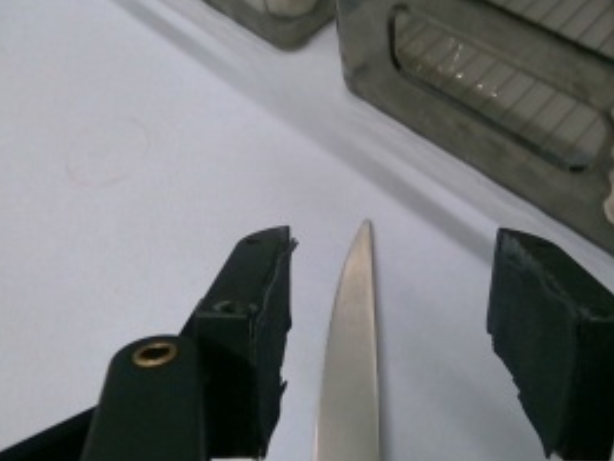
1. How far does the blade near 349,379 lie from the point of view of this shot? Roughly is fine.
About 172 mm
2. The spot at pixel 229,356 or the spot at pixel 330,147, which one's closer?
The spot at pixel 229,356
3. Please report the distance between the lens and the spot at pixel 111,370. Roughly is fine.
About 67 mm
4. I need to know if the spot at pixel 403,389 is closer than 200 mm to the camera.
Yes
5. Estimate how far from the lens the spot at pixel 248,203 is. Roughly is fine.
About 213 mm
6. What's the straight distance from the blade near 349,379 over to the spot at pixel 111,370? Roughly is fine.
About 117 mm
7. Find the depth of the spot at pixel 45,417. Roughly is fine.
About 185 mm
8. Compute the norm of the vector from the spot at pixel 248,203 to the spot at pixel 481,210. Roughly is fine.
About 93 mm
